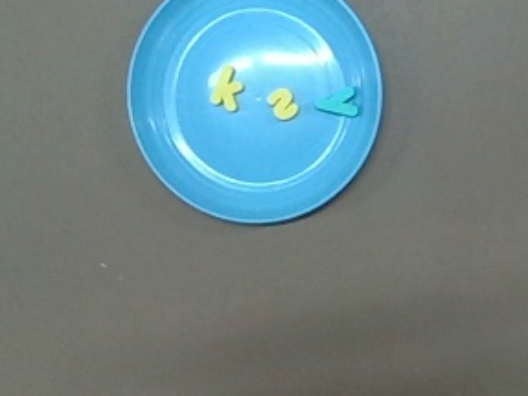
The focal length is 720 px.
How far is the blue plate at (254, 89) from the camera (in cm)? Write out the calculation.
Real size ≈ 19.8 cm
Edges: (129, 93), (381, 93)
Size in pixels = 381 − 129 = 252 px
Depth = focal length × real size / size in pixels = 720 × 19.8 / 252 = 56.6 cm
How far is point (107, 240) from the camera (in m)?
0.59
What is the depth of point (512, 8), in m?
0.56
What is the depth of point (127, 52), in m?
0.57
